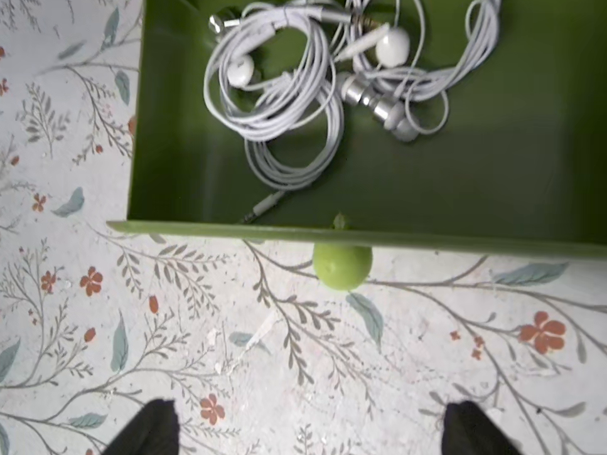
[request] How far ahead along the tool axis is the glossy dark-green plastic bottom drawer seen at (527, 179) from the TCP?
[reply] 0.098 meters.
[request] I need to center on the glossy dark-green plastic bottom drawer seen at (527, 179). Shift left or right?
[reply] Right.
